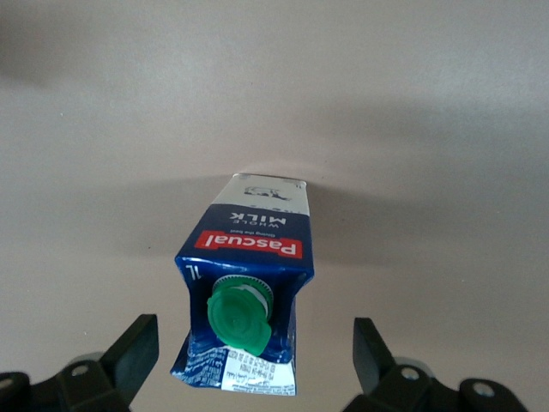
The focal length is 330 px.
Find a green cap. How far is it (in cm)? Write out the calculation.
Location: (241, 300)
Opposite edges: (229, 345), (254, 278)
Apparent size = sqrt((254 - 229)^2 + (345 - 278)^2) = 72 px
Actual size: about 3.4 cm
Depth = focal length * actual size / apparent size = 330 * 3.4 / 72 = 15.6 cm
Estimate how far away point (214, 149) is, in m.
0.339
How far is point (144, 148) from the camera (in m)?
0.342
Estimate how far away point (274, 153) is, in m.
0.337
